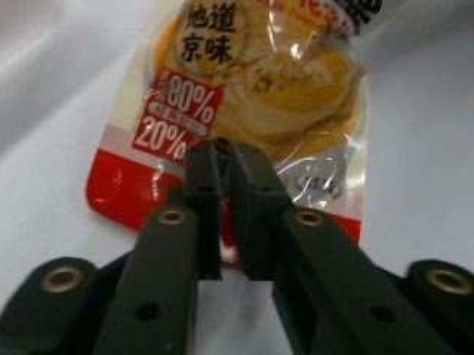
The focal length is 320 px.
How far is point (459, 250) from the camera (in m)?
0.116
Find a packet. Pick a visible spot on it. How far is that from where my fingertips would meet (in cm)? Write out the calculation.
Where the fingertips would meet: at (228, 183), depth ≈ 11.2 cm
Packet: at (246, 73), depth ≈ 10.0 cm
Ahead = object depth − fingertip depth = 10.0 − 11.2 = -1.2 cm
Right of the fingertips ≈ 0.5 cm
Down from the fingertips ≈ -3.5 cm
Straight-line distance = √(ahead² + right² + down²) = √((-1.2)² + 0.5² + (-3.5)²) = 3.7 cm
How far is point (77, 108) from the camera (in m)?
0.134
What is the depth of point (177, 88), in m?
0.103
